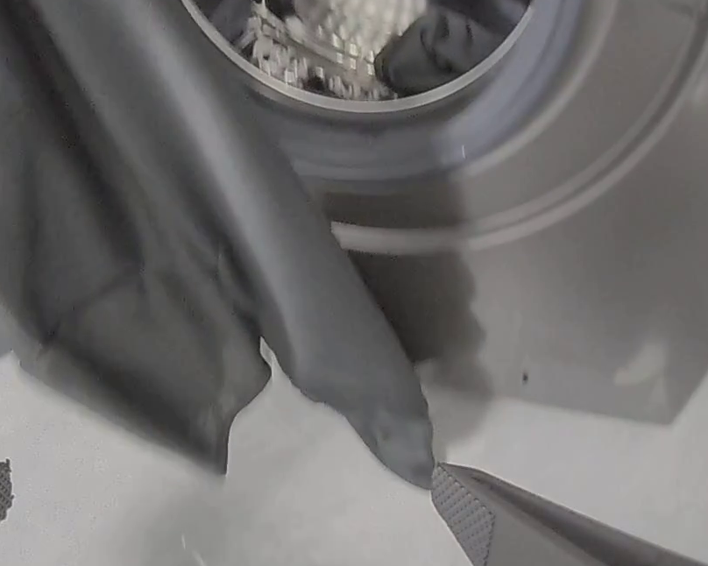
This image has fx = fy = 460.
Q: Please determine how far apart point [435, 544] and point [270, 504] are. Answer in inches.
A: 7in
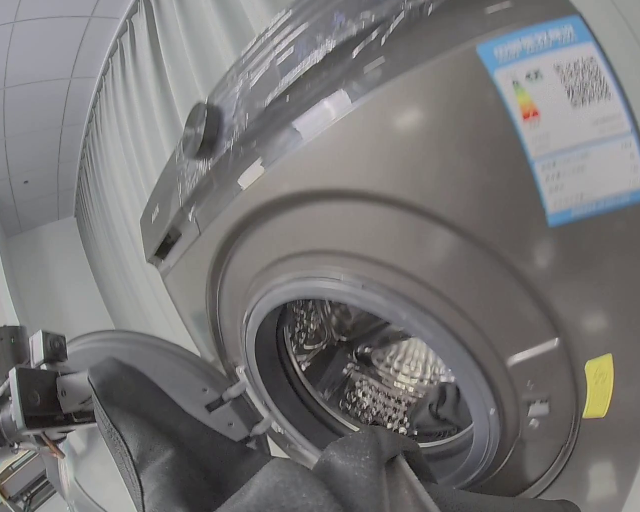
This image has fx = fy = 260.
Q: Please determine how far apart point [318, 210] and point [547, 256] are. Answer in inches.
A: 6in
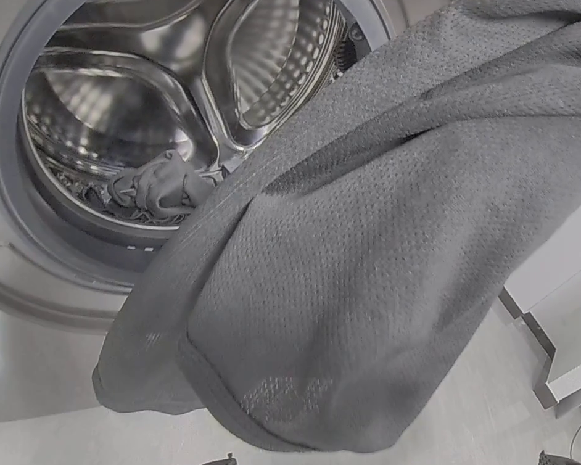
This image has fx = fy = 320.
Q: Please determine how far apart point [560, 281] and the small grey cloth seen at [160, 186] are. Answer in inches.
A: 104in
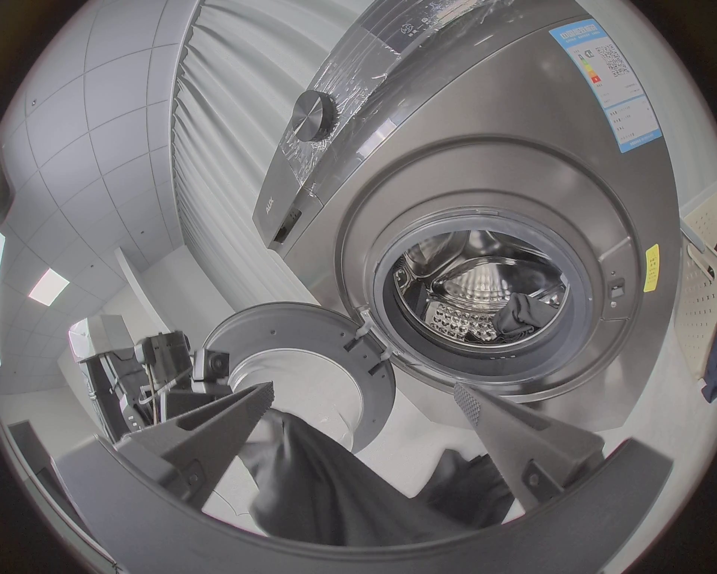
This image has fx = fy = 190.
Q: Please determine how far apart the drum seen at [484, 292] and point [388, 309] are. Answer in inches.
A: 15in
